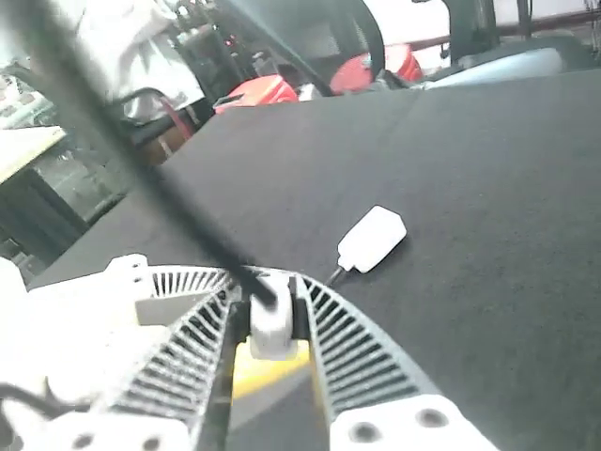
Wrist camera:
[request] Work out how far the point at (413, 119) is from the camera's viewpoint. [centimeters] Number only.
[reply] 43.3
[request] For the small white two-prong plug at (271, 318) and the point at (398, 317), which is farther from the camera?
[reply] point at (398, 317)
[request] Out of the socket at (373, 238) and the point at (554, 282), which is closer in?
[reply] point at (554, 282)
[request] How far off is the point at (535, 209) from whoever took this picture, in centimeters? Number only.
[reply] 28.7
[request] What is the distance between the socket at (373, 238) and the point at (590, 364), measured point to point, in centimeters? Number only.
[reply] 15.0
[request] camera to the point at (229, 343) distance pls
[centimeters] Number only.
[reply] 10.1
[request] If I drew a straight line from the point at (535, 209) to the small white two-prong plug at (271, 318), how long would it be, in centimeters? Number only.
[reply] 24.3
